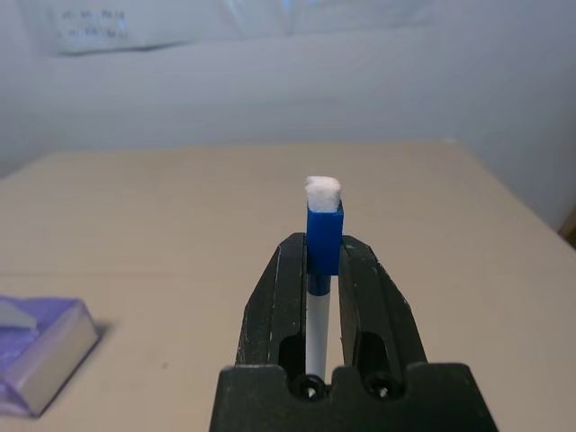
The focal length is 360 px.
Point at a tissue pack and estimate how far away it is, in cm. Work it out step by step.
Location: (40, 346)
Opposite edges: (49, 298), (49, 404)
Size in the image = 404 − 298 = 106 px
True size ≈ 9.9 cm
Depth = focal length × true size ÷ size in the image = 360 × 9.9 ÷ 106 = 33.6 cm
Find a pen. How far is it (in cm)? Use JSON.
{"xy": [323, 236], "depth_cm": 11.6}
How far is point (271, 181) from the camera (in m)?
0.788
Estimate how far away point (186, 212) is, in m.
0.670
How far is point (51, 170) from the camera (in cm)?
94.5
